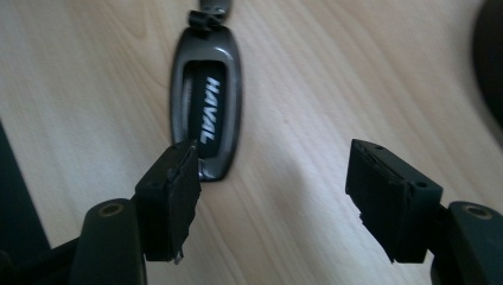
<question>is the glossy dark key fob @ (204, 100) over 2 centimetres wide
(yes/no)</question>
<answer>yes</answer>
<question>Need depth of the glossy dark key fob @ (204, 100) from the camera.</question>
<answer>14.5 centimetres</answer>
